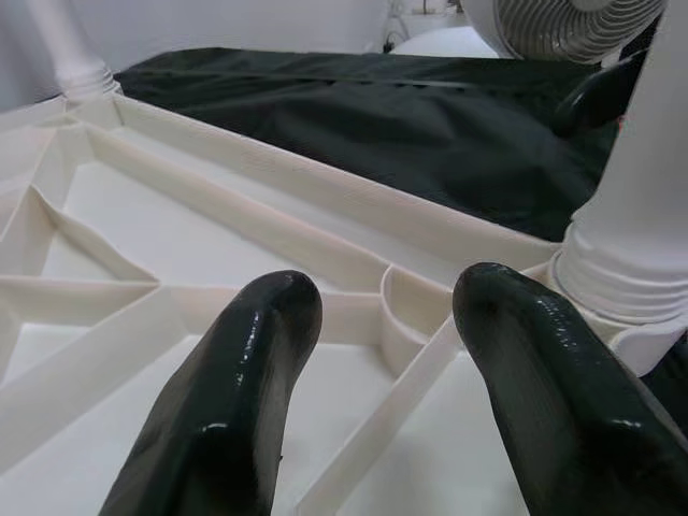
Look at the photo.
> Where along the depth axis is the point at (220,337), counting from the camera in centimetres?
6.8cm
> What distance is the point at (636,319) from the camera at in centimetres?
14.0cm
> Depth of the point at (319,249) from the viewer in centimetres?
20.0cm
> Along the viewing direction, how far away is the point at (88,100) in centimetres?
34.2cm
